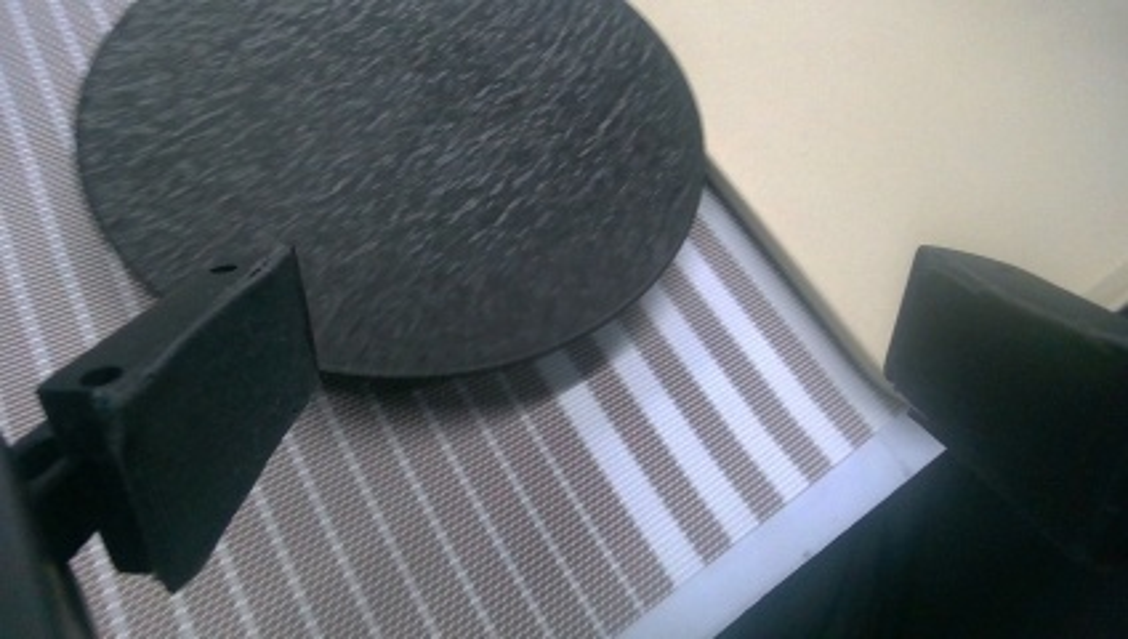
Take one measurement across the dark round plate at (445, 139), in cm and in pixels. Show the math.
Real size ≈ 19.5 cm
Opposite edges: (86, 189), (701, 189)
Apparent size = 701 − 86 = 615 px
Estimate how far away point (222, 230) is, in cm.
17.6
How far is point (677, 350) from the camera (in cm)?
20.2
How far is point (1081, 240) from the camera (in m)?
0.255
